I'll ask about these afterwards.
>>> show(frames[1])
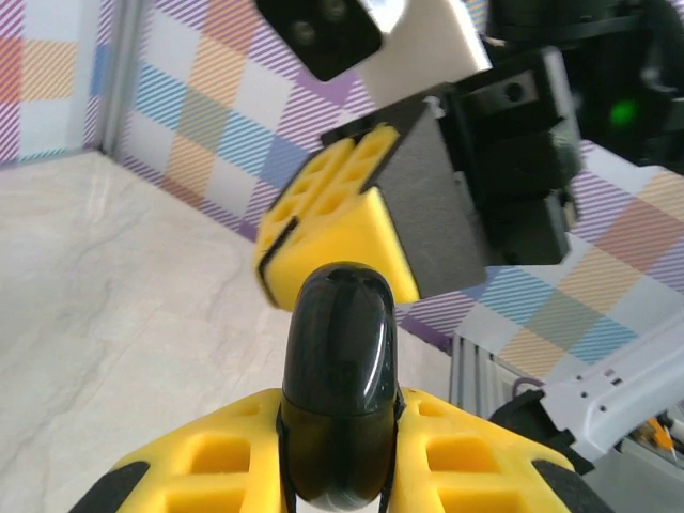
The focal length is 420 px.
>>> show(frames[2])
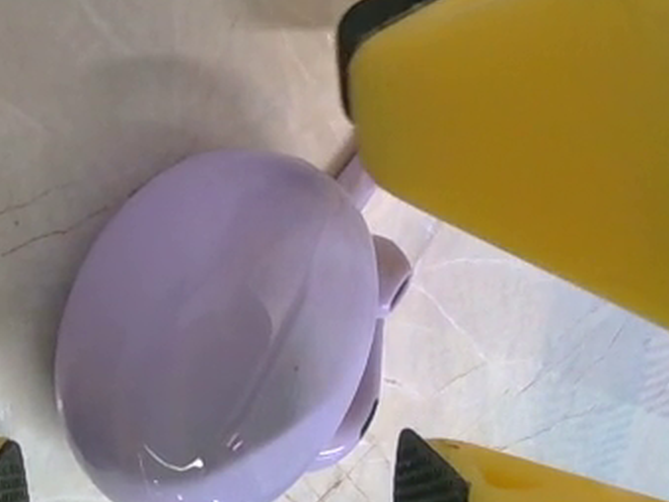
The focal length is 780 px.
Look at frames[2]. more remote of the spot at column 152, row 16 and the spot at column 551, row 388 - The spot at column 551, row 388
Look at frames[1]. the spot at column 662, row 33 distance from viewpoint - 18 cm
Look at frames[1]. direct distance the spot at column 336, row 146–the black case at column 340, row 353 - 10 cm
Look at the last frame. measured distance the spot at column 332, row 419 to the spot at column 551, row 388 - 17 cm
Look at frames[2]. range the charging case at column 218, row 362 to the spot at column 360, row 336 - 2 cm
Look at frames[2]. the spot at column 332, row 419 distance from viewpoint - 10 cm
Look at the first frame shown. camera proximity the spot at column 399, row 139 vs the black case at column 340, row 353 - The black case at column 340, row 353
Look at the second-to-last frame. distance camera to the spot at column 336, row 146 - 15 cm
